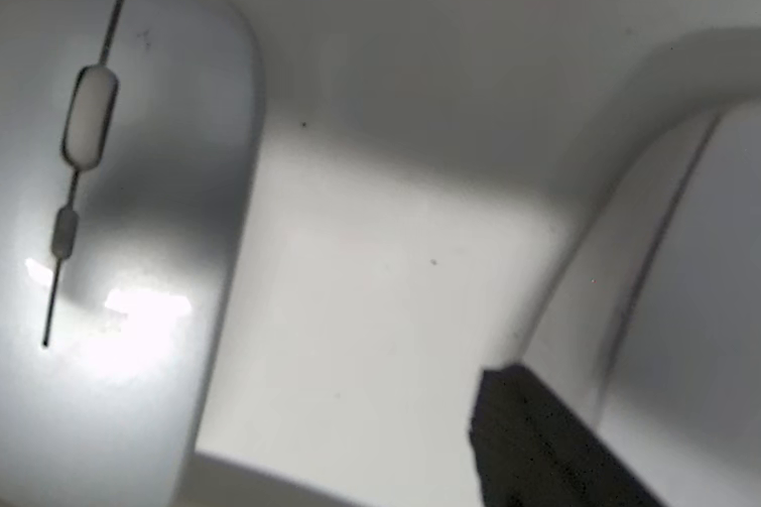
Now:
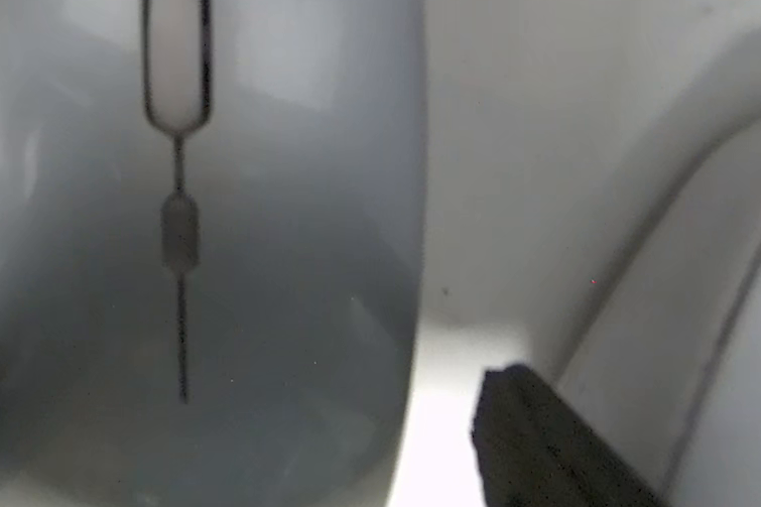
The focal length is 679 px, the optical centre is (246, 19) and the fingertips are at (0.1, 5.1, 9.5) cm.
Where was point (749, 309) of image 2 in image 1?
[654, 271]
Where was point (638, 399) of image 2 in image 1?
[577, 345]
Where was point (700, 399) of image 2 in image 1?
[618, 340]
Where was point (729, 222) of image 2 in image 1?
[646, 202]
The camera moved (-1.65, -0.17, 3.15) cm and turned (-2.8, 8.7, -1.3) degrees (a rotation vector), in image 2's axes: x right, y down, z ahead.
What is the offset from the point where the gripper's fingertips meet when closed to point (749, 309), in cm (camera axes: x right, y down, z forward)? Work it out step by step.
Same point in image 1: (654, 271)
Lens distortion: small
Without the rotation = (654, 271) rotated by (2.8, -8.7, 1.3) degrees = (515, 224)
Disparity in x = 515 - 749 = -234 px
Pixels from centre = 515 - 246 = 269 px
Depth = (focal length * move right - pixels from centre * move ahead) / disparity = (679 * (-1.65) - 269 * 3.15) / (-234) = (-1120.35 - 847.35) / (-234) = -1967.7 / (-234) = 8.4 cm
Right of the camera ~ 6.3 cm
Down from the camera ~ 3.4 cm
From the fingertips = (right, down, depth) - fingertips = (6.3, 3.4, 8.4) - (0.1, 5.1, 9.5) = (6.2, -1.7, -1.1) cm
Would closing now pinch that exact spot? no
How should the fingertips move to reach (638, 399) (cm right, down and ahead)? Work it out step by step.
Same point in image 1: (577, 345)
Lens distortion: small
Without the rotation = (577, 345) rotated by (2.8, -8.7, 1.3) degrees = (446, 294)
Disparity in x = 446 - 638 = -192 px
Pixels from centre = 446 - 246 = 200 px
Depth = (focal length * move right - pixels from centre * move ahead) / disparity = (679 * (-1.65) - 200 * 3.15) / (-192) = (-1120.35 - 630) / (-192) = -1750.35 / (-192) = 9.1 cm
Right of the camera ~ 5.3 cm
Down from the camera ~ 4.8 cm
From the fingertips = (right, down, depth) - fingertips = (5.3, 4.8, 9.1) - (0.1, 5.1, 9.5) = (5.2, -0.3, -0.4) cm
Would closing now pinch that exact spot? no
